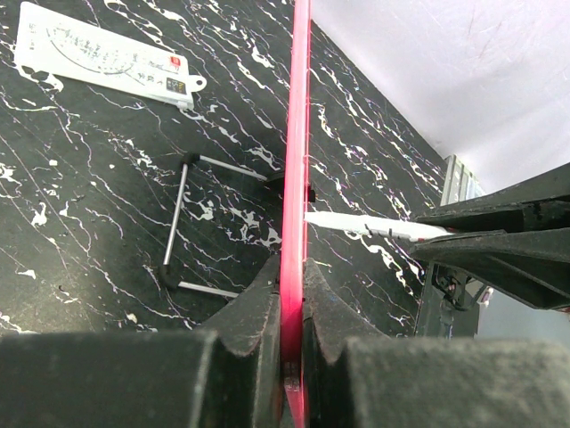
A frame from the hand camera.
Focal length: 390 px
From this vantage point, how far off is the spot at pixel column 272, row 283? Use metres. Answer in a sentence.

The distance between the camera and the spot at pixel column 272, row 283 comes out to 0.111 m.

From this vantage point, how far off is the spot at pixel column 243, row 41? Use metres. Answer in a sentence.

The distance between the camera and the spot at pixel column 243, row 41 comes out to 0.591 m.

From this vantage point, how far off is the spot at pixel column 460, row 150? Use metres. Answer in a sentence.

The distance between the camera and the spot at pixel column 460, row 150 comes out to 0.844 m.

